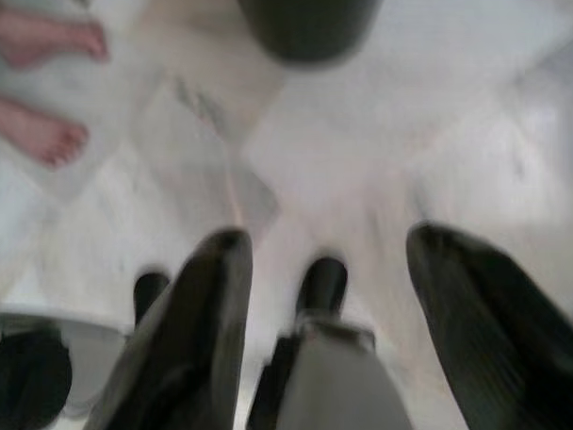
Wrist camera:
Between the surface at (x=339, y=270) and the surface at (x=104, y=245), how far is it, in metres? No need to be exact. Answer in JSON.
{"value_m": 0.43}
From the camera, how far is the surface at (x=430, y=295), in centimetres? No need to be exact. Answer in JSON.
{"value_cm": 9}
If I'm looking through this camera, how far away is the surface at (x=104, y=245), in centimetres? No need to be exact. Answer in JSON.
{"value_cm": 69}
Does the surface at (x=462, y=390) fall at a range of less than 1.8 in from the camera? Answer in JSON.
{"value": false}
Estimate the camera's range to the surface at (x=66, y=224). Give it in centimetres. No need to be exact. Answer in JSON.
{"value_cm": 70}
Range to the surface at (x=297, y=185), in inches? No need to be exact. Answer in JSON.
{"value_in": 27}
